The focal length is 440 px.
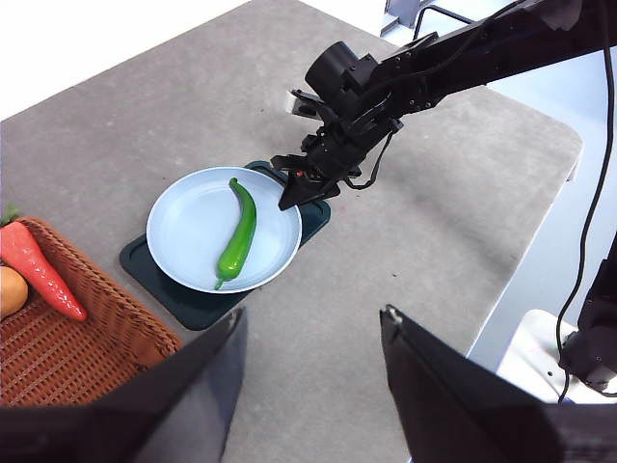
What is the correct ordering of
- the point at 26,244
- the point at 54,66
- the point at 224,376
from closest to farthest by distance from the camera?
the point at 224,376, the point at 26,244, the point at 54,66

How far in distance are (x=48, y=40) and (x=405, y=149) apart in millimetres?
604

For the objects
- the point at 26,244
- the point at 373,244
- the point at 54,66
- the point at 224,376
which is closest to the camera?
the point at 224,376

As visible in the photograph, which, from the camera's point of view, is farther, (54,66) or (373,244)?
(54,66)

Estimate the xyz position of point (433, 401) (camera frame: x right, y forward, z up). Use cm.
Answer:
(2.4, 9.1, -3.5)

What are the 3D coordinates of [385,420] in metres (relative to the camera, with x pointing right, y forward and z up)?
(0.076, 0.481, -0.206)

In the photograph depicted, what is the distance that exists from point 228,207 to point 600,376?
0.514 metres

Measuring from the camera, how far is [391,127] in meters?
0.502

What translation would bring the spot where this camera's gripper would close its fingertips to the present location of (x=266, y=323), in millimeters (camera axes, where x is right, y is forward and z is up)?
(-60, 404, -85)

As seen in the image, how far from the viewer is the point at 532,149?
78.5cm

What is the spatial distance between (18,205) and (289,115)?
44.0cm

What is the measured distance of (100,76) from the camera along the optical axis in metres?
0.797

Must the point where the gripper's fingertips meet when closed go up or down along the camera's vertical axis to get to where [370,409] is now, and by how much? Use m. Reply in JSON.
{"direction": "down", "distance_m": 0.169}

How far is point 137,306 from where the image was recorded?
46.8 centimetres

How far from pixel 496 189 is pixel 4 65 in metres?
0.791

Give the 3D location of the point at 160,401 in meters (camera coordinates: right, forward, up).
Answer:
(-0.028, 0.079, -0.030)

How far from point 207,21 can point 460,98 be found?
55.6 cm

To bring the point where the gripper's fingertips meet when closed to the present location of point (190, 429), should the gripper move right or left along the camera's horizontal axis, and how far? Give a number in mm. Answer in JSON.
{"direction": "left", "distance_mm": 25}

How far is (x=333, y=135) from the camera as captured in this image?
517 millimetres

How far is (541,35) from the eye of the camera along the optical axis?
1.158ft

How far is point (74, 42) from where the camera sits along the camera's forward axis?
2.410ft

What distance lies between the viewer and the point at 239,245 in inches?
22.70

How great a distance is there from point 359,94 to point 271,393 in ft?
1.119

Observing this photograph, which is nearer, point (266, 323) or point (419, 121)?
point (266, 323)

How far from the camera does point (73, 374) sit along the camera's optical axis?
46.9 centimetres

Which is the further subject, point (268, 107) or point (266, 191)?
point (268, 107)

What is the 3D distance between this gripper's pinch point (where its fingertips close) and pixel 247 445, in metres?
0.380
